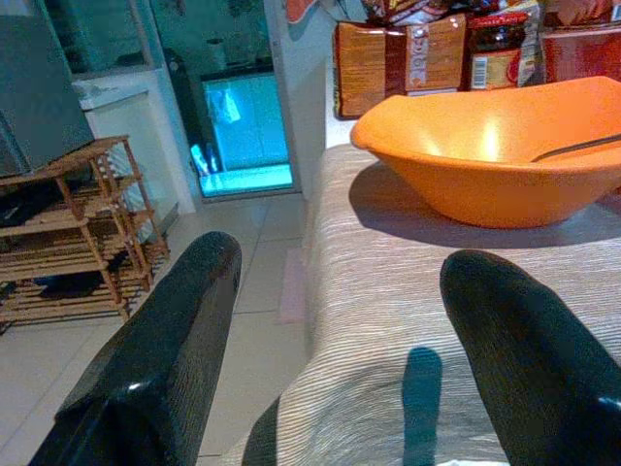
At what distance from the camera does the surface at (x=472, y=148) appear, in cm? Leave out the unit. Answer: 30.7
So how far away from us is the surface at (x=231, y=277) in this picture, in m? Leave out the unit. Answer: 0.095
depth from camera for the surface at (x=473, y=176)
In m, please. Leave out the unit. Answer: 0.182
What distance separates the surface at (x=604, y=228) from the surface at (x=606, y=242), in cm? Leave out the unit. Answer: 1.6
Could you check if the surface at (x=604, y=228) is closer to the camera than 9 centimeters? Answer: no
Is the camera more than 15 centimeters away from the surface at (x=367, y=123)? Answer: yes
